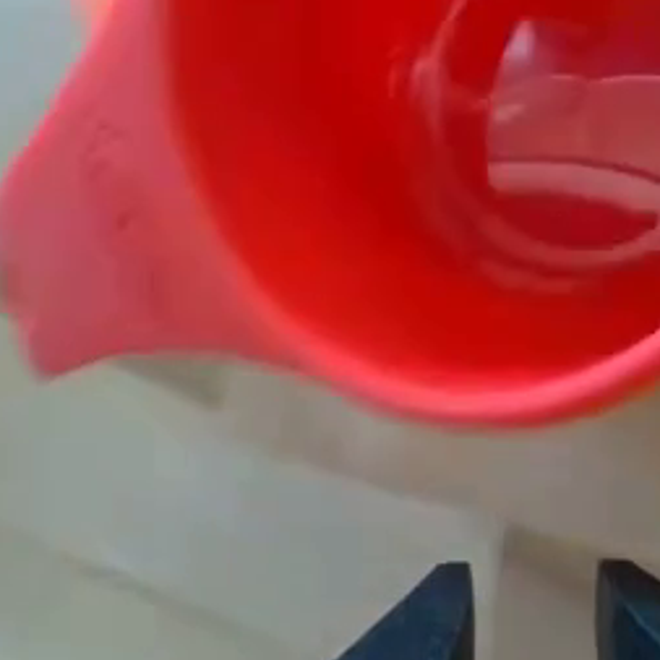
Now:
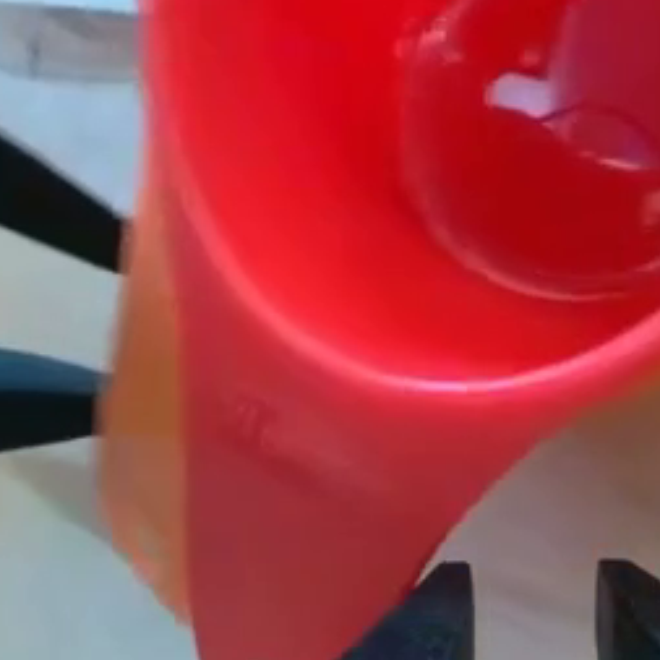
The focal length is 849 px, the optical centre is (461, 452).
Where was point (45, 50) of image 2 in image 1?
out of view
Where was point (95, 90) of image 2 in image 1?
out of view
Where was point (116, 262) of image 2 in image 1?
moved
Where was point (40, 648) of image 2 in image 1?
out of view
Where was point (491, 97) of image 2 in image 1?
out of view
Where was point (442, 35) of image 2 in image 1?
out of view
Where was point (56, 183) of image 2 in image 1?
moved
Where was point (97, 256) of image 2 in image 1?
moved
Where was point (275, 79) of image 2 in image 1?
out of view
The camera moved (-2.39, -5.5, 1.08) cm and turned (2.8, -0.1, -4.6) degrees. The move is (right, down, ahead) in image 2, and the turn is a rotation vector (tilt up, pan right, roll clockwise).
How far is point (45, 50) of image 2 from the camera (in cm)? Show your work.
Same point in image 1: out of view, so can't triangulate
Estimated depth ~ 19.1 cm
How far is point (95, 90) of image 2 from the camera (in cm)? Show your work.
Same point in image 1: out of view, so can't triangulate
Estimated depth ~ 18.5 cm
